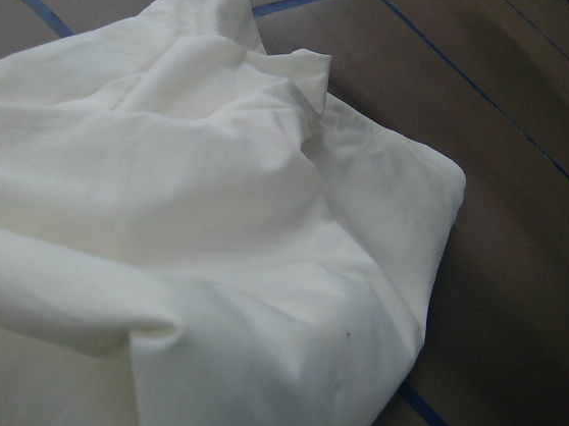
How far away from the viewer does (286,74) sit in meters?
0.305

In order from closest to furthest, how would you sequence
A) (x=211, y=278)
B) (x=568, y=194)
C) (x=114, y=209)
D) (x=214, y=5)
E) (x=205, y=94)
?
(x=114, y=209) → (x=211, y=278) → (x=205, y=94) → (x=214, y=5) → (x=568, y=194)

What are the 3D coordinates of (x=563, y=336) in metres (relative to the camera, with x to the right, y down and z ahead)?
(0.206, 0.092, 0.352)

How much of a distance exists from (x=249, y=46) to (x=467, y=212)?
0.699ft

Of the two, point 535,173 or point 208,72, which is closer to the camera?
point 208,72

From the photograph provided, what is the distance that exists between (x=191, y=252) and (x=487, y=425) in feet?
0.642

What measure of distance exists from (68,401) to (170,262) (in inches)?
2.60

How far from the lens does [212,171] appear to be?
0.211 metres

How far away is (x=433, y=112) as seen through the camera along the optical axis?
1.494 ft

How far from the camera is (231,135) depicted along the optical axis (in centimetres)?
22.5

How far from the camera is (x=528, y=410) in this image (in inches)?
11.43

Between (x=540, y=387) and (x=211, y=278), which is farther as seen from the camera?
(x=540, y=387)

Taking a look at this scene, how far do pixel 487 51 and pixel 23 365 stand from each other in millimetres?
651

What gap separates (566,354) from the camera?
34.2 cm

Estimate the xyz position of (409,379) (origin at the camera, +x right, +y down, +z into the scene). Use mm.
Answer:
(68, 91, 257)

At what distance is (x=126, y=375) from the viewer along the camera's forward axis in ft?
0.563

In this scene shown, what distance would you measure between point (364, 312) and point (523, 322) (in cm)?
18.1

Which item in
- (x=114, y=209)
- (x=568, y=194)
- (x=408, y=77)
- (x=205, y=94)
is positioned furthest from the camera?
(x=568, y=194)

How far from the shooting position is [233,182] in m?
0.216

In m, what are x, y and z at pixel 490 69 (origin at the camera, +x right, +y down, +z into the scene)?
(0.256, -0.177, 0.600)

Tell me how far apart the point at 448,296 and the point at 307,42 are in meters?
0.241

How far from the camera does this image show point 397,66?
1.554 ft

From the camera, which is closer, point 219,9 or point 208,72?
point 208,72
